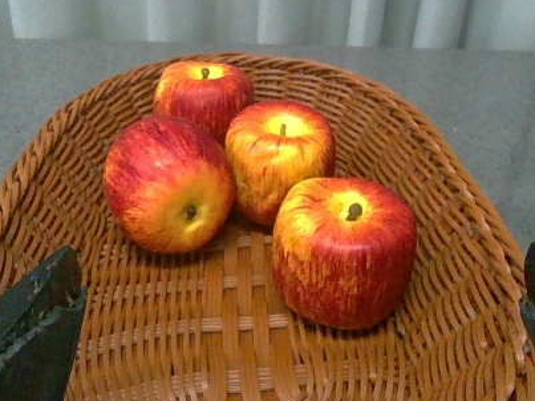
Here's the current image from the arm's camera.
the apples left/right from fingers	right by 4 centimetres
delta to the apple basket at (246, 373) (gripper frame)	left by 1 centimetre, down by 14 centimetres, forward by 8 centimetres
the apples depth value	23 centimetres
